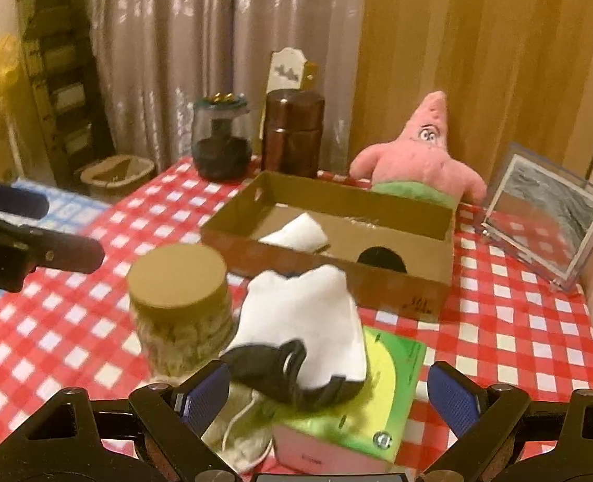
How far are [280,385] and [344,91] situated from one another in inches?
58.92

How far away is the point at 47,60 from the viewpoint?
169.5 centimetres

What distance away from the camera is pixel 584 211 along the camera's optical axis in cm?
48.0

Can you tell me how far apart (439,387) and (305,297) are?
204 mm

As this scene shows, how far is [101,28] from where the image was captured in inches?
72.41

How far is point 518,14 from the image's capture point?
0.524 m

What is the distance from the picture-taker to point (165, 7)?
1.650m

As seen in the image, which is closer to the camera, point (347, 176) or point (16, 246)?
point (16, 246)

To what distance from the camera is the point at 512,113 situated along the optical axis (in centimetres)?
62.2

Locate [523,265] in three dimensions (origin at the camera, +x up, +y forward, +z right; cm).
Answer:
(-3.6, 57.4, 37.9)

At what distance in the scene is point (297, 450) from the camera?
0.914 ft

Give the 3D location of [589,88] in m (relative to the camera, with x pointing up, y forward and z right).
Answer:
(0.298, 0.528, 0.527)

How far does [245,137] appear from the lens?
2.472ft

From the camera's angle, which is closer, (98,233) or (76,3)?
(98,233)

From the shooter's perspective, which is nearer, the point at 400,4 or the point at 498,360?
the point at 498,360

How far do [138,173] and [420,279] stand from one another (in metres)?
2.038

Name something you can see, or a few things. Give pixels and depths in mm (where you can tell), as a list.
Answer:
- green box [371,382]: 292 mm
- white sock [303,325]: 300 mm
- tray [329,246]
- jar [181,309]: 300 mm

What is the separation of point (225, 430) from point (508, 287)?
45.6 centimetres
